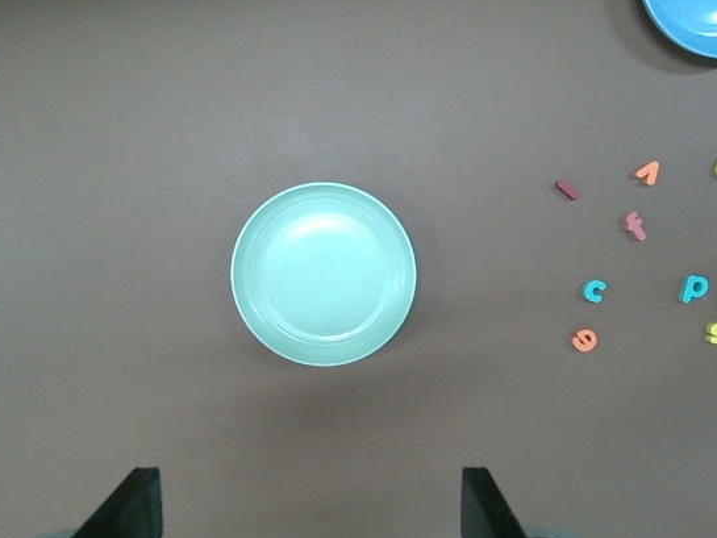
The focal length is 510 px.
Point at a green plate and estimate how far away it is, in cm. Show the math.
Location: (324, 267)
Endpoints: (241, 315), (406, 233)
Apparent size = √((406 - 241)² + (315 - 233)²) = 184 px
True size ≈ 19.7 cm
Depth = focal length × true size / apparent size = 510 × 19.7 / 184 = 54.6 cm
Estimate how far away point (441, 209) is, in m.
0.560
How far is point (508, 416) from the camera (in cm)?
58.9
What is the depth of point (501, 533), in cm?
11.4
